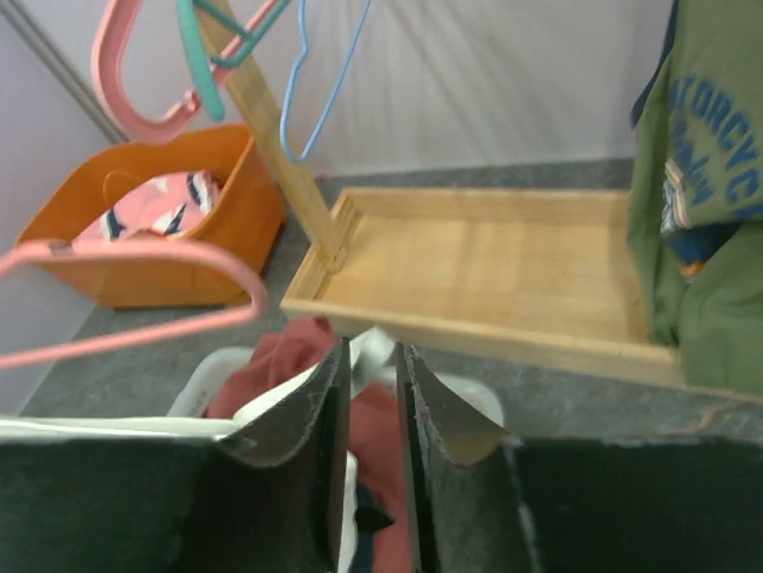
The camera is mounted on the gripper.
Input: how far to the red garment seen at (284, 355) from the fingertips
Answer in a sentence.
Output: The Euclidean distance from the gripper fingertips to the red garment seen at (284, 355) is 33.0 cm.
